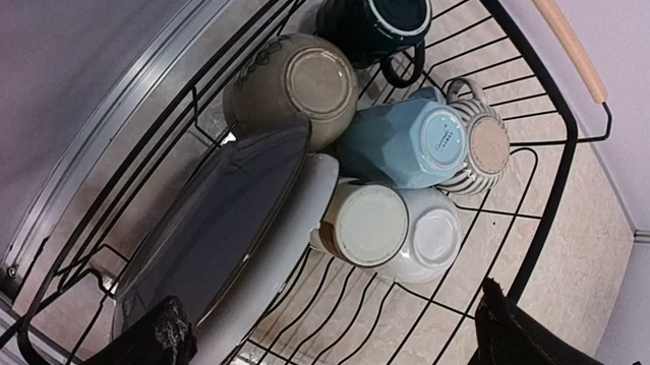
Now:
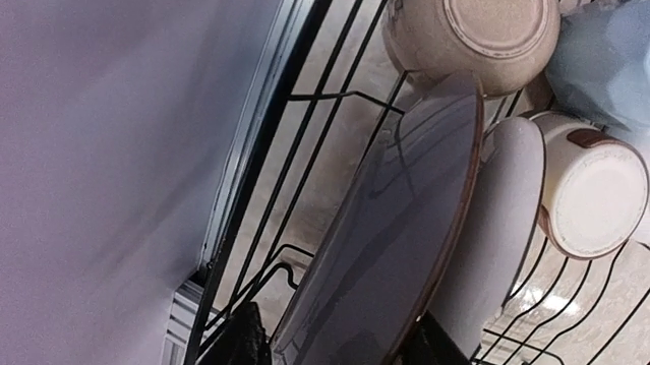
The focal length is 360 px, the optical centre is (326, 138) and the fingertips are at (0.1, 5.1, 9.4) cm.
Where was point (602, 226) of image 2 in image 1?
[373, 242]
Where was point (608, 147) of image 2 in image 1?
[379, 186]
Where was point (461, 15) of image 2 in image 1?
[294, 84]
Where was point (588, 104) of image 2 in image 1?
[366, 165]
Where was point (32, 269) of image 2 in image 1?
out of view
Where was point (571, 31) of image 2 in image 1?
[360, 120]
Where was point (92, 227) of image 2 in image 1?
out of view
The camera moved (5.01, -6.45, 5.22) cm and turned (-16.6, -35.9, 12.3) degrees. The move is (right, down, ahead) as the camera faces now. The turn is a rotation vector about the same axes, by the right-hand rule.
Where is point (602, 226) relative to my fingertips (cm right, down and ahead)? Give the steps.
In image 1: (373, 242)
Lens distortion: too large to triangulate
Estimated depth ≈ 14.9 cm
Right of the camera ≈ 14.8 cm
Down from the camera ≈ 4.7 cm
Offset = (right, down, depth) - fingertips = (14.8, 4.7, 14.9) - (0.1, 5.1, 9.4) = (14.7, -0.4, 5.5) cm
Would the fingertips close on that exact spot? no
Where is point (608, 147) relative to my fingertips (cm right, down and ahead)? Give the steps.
In image 1: (379, 186)
Lens distortion: large, but it has little effect on this depth
Without the rotation = (379, 186) rotated by (16.6, 35.9, -12.3) degrees = (680, 26)
Disparity in y = 26 - 147 = -121 px
Pixels from centre = 26 - 138 = -112 px
Depth = (focal length × move down - pixels from centre × move ahead) / disparity = (360 × (-6.45) - (-112) × 5.22) / (-121) = (-2322 - (-584.64)) / (-121) = -1737.36 / (-121) = 14.4 cm
Right of the camera ≈ 14.4 cm
Down from the camera ≈ 0.5 cm
Offset = (right, down, depth) - fingertips = (14.4, 0.5, 14.4) - (0.1, 5.1, 9.4) = (14.3, -4.6, 5.0) cm
Would the fingertips close on that exact spot? no
